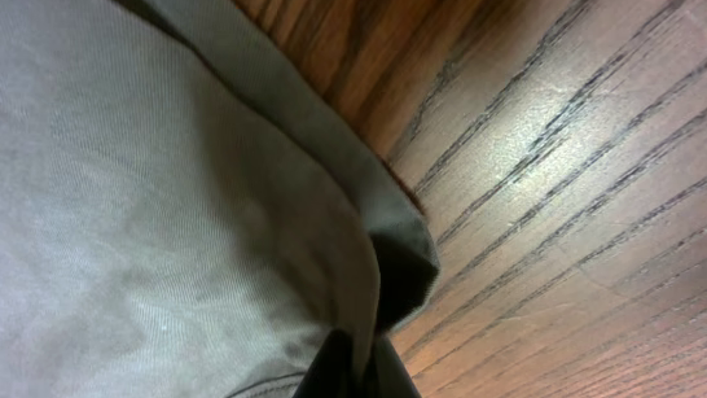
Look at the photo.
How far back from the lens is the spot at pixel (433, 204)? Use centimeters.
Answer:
~8.6cm
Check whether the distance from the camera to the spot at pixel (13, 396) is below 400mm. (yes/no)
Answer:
yes
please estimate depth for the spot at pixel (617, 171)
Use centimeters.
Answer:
~7.6cm
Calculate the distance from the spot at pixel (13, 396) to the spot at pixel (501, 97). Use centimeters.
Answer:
~20.8cm
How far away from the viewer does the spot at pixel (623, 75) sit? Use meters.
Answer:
~0.065m
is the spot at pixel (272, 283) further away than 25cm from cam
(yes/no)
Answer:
no
